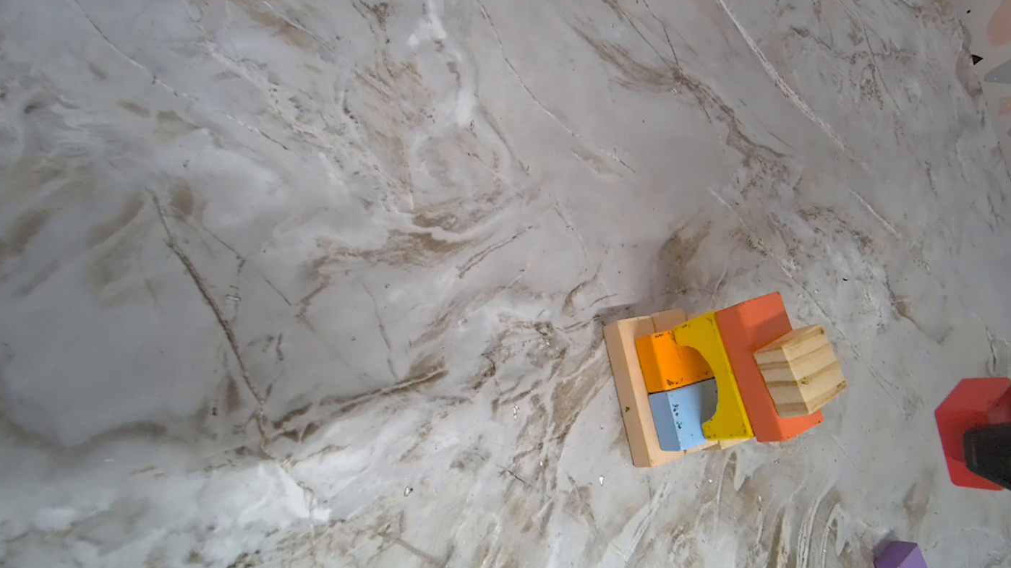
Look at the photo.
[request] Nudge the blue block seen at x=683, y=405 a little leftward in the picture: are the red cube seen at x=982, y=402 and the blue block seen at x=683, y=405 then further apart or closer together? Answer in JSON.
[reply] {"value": "further apart"}
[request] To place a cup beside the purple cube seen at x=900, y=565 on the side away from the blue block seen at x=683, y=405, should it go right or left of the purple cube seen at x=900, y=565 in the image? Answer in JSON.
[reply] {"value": "right"}
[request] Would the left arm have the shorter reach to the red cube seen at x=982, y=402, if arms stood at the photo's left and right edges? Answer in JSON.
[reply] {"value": "no"}
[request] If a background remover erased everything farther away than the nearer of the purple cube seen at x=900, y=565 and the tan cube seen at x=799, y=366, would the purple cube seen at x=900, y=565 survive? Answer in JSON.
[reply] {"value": "no"}
